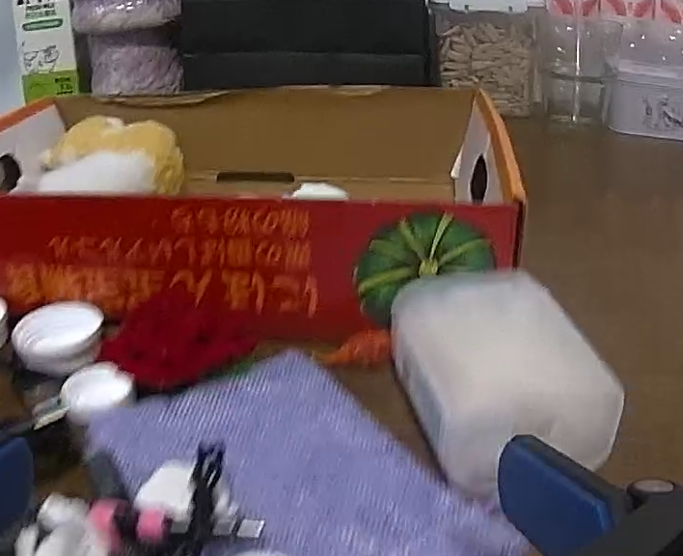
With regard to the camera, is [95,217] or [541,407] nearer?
[541,407]

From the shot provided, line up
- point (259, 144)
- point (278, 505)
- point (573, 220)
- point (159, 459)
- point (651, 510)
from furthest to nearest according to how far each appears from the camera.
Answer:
point (259, 144) > point (573, 220) > point (159, 459) > point (278, 505) > point (651, 510)

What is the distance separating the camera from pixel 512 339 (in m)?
0.255

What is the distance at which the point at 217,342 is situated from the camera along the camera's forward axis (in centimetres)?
28.9

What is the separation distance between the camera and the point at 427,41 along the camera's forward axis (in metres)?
0.686

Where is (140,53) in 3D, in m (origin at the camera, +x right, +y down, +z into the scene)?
(-0.220, -0.250, 0.751)

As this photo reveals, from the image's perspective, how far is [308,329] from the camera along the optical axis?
324mm

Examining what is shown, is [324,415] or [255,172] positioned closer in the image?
[324,415]

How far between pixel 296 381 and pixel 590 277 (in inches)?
7.51

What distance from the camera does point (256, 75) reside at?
2.392ft

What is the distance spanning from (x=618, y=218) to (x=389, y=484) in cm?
30.8

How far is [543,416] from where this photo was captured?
0.752ft

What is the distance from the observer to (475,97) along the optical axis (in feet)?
1.597

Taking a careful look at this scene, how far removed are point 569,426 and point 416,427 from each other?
2.54 inches

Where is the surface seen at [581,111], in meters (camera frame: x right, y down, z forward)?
(0.237, -0.161, 0.665)

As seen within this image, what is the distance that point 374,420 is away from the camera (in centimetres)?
27.1

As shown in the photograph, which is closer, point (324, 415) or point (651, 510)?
point (651, 510)

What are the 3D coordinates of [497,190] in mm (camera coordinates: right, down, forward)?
(76, -42, 343)

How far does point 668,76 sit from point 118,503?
641mm

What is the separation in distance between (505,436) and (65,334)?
0.642 feet

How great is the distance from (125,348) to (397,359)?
4.34 inches

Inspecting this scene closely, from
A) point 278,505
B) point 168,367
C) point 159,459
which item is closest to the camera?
point 278,505

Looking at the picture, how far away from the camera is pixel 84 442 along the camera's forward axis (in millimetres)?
255
